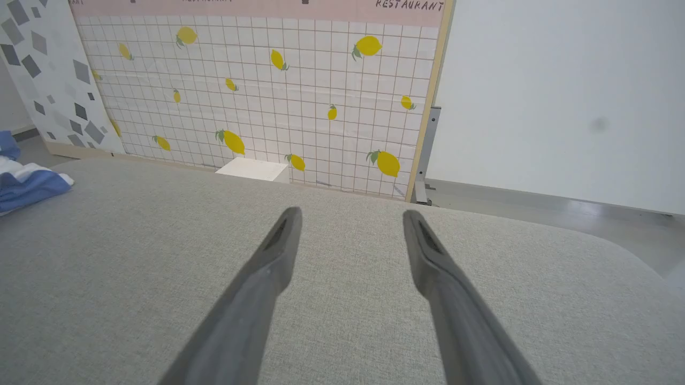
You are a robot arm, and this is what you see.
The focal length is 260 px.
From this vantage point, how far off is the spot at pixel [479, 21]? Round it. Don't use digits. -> eighty centimetres
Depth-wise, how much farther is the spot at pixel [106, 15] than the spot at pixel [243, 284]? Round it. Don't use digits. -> eighty centimetres
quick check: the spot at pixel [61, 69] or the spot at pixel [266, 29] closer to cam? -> the spot at pixel [266, 29]
